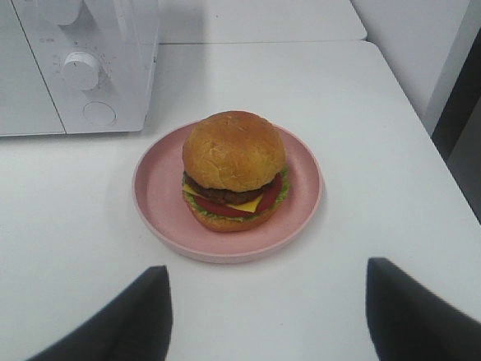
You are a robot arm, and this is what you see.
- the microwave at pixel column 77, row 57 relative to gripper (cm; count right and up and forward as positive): (-18.2, 4.0, 34.2)
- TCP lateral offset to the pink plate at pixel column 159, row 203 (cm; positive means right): -10.5
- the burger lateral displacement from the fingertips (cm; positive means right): -2.1
